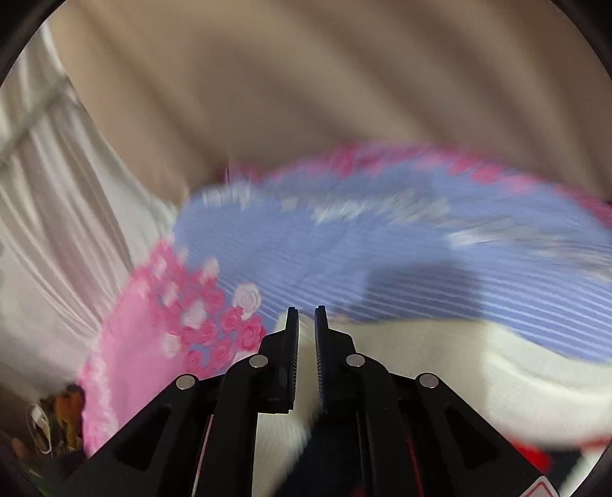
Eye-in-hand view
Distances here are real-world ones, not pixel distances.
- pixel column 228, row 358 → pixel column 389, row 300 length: 14.7 cm.
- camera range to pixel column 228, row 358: 19.2 cm.
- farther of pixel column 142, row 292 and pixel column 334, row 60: Pixel column 142, row 292.
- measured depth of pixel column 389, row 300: 16.0 cm.
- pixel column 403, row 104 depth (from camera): 21.6 cm.
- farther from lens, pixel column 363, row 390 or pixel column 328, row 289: Pixel column 328, row 289.
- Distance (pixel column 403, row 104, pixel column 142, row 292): 48.7 cm.
